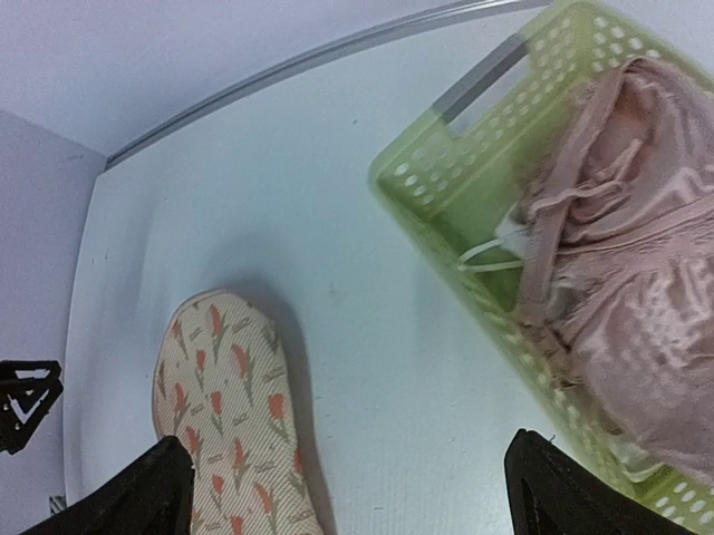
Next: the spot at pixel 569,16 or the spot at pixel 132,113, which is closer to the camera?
spot at pixel 569,16
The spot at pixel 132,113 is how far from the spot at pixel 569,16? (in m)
0.663
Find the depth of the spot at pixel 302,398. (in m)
0.314
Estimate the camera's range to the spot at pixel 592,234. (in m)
0.175
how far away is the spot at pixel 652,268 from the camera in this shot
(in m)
0.146
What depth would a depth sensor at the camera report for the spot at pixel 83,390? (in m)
0.535
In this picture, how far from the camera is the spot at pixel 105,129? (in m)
0.615
